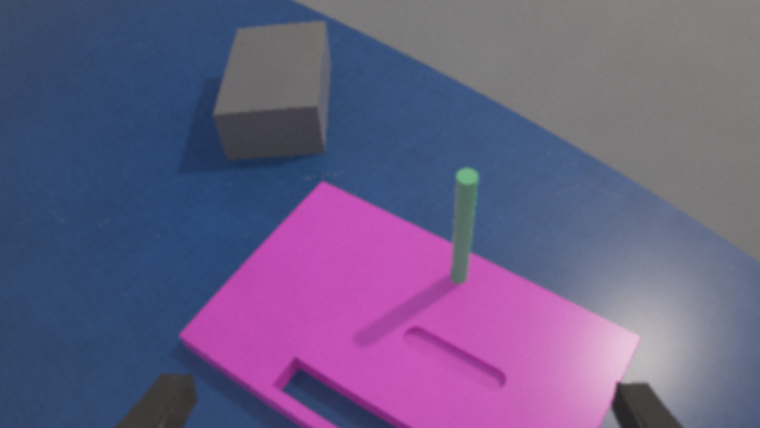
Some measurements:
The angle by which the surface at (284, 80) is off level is 0°.
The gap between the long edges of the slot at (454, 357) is 1 cm.
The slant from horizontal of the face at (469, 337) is 1°.
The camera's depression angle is 50°.
